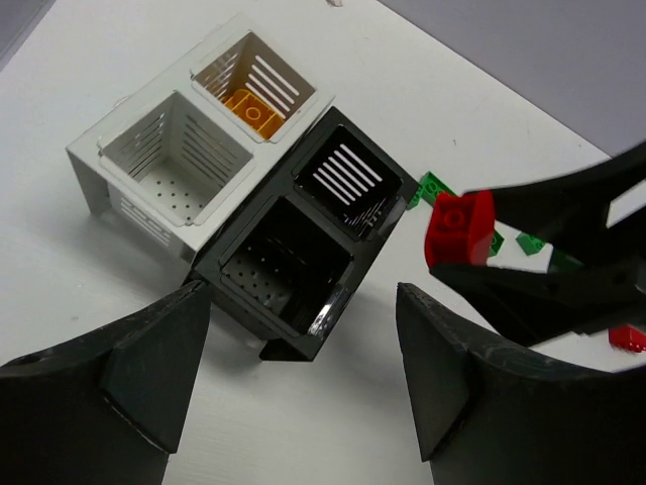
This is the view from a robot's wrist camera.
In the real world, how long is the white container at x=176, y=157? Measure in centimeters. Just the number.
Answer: 19.5
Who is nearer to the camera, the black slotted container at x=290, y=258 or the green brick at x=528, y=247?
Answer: black slotted container
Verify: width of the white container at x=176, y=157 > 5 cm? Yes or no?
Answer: yes
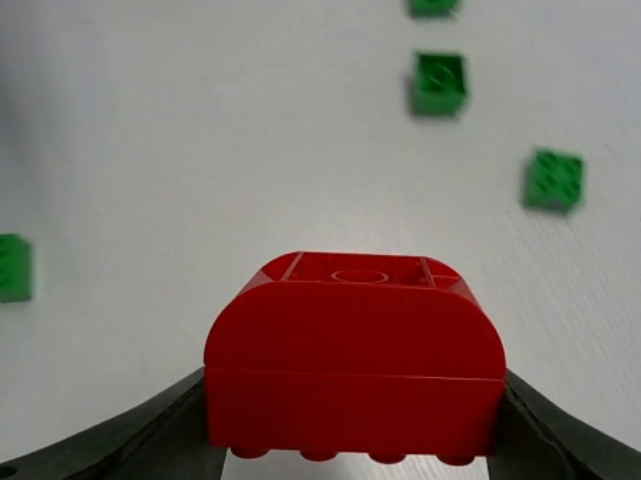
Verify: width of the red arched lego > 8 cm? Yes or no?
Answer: no
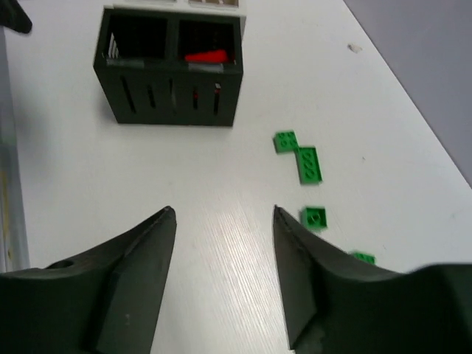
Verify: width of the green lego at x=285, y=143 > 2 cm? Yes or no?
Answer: yes
